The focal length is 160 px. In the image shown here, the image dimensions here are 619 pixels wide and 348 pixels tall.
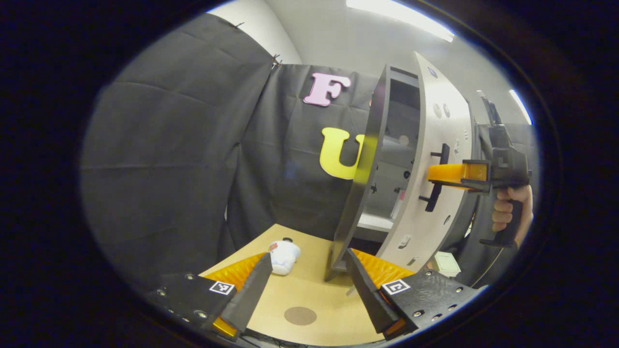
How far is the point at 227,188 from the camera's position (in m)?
0.913

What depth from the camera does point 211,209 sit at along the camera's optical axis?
81.1cm

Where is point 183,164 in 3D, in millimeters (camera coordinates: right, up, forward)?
(-665, 68, 618)

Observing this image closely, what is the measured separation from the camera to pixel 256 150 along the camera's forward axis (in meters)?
0.979

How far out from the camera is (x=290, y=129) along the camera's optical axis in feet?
3.179

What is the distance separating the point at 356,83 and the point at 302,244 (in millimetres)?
1311

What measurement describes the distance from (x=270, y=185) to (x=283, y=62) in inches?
50.44

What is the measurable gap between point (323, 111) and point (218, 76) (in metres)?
0.757

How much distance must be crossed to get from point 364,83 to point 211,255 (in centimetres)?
182.3

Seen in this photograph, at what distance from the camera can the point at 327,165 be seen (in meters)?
0.918

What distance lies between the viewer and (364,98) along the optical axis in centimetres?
91.3

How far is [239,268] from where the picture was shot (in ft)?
0.335

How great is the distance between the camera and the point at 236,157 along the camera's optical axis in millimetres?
958

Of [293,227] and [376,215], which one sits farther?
[293,227]

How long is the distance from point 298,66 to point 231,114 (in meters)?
0.705

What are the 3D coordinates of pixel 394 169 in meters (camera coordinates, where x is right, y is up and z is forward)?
(0.434, 0.034, 0.698)

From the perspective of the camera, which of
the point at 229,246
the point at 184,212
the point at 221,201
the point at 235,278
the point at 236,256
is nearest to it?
the point at 235,278

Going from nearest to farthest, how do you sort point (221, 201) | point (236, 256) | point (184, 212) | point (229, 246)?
point (236, 256), point (184, 212), point (221, 201), point (229, 246)

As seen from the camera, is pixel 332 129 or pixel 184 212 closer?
pixel 184 212

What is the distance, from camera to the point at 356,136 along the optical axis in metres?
0.909

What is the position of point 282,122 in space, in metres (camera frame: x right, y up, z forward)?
(-0.177, 0.411, 0.980)

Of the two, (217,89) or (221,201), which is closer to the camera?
(217,89)

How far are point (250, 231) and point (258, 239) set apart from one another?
1.006 ft
